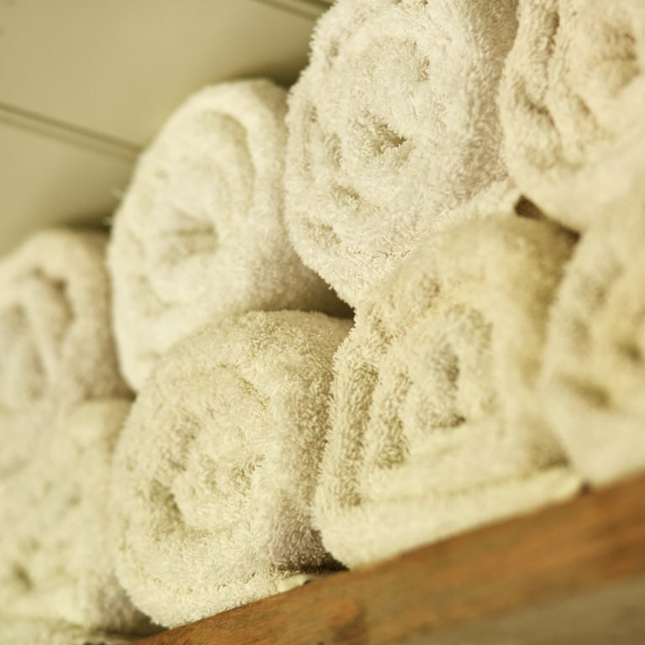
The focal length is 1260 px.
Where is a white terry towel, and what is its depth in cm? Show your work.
Pixel: (445, 395)
Edge pixels: (367, 562), (516, 219)
Size in the image = √((516 - 367)² + (562 - 219)²) = 374 px
True size ≈ 13.0 cm
Distance from the camera = focal length × true size / size in the image = 1260 × 13.0 / 374 = 43.8 cm
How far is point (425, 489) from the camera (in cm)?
42.8
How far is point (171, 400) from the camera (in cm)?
56.7
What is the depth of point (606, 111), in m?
0.432
